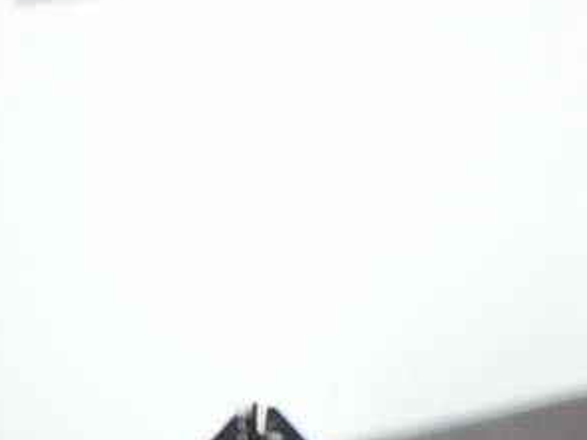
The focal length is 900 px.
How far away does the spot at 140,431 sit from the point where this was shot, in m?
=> 0.811 meters
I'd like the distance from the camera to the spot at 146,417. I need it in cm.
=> 80.9 centimeters
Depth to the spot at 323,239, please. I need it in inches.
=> 32.5 inches
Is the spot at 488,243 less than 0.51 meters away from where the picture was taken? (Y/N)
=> N
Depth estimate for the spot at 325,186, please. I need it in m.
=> 0.814 meters
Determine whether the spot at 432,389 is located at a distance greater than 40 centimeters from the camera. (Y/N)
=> Y
